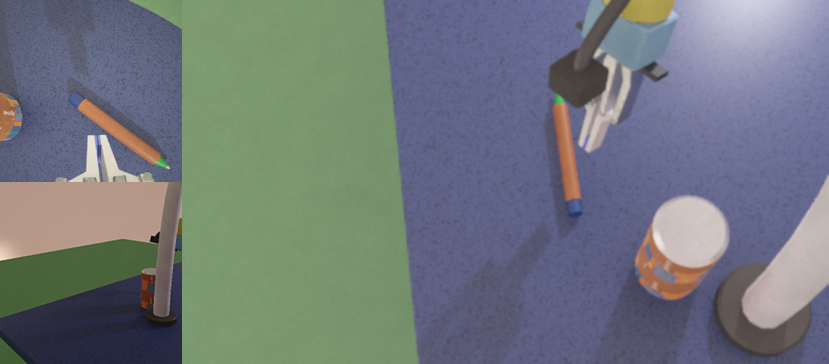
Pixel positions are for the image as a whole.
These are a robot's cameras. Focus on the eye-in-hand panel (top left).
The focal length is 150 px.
The surface at column 179, row 121 is it farther from camera than the surface at column 103, row 47? True or false? false
What's the 3D distance the marker at pixel column 116, row 130 to the surface at column 80, row 82? Answer in meters. Digits only. 0.073
i need the depth for the marker at pixel column 116, row 130
Answer in meters. Digits only. 0.157
Estimate depth: the surface at column 81, row 130. Answer in meters. Digits only. 0.176
For this image, determine the depth of the surface at column 80, row 82. Answer in meters. Digits only. 0.188
Which is closest to the camera between the surface at column 4, row 144 and the surface at column 143, row 145? surface at column 143, row 145
So how far away from us is the surface at column 96, row 13 in this picture? Answer in meters. Digits only. 0.207
